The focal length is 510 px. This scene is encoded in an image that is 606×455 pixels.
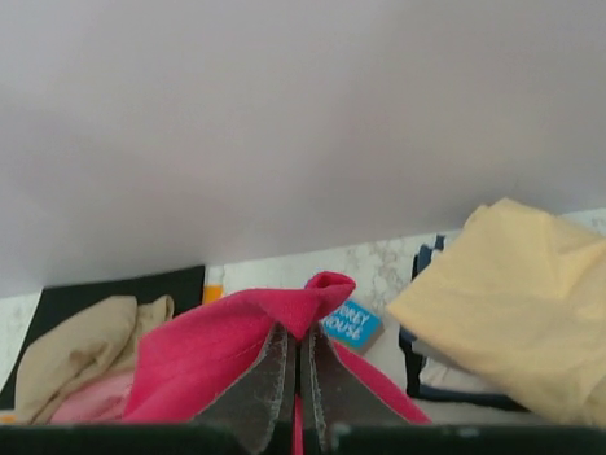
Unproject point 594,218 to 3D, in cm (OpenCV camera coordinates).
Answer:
(42.3, -1.3, 72.8)

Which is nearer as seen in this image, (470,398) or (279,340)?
(279,340)

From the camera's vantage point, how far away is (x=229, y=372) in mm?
160

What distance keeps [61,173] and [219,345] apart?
0.60m

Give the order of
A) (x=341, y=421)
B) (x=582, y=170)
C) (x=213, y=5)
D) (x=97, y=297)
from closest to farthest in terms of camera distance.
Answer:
(x=341, y=421) → (x=213, y=5) → (x=582, y=170) → (x=97, y=297)

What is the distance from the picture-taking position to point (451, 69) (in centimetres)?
55.8

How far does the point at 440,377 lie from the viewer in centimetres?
59.3

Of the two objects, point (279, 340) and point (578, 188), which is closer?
point (279, 340)

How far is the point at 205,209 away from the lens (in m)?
0.74

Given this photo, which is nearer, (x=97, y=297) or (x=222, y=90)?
(x=222, y=90)

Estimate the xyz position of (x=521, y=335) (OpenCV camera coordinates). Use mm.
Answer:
(226, 111, 514)

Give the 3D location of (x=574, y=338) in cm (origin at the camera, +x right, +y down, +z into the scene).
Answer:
(27.0, 11.1, 49.3)

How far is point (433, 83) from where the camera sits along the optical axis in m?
0.57

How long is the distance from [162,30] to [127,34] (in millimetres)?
37

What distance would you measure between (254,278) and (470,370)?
39.3 centimetres

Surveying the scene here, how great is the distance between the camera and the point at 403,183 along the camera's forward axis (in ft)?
2.28

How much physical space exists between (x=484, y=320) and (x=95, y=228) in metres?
0.57

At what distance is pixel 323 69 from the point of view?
55.8cm

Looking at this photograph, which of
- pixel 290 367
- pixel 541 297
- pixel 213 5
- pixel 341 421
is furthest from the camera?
pixel 541 297

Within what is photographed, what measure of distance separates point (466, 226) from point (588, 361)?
0.727 feet

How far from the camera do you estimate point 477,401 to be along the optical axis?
59.0 centimetres

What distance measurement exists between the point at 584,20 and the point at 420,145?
0.701ft

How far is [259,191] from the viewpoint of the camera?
709 millimetres
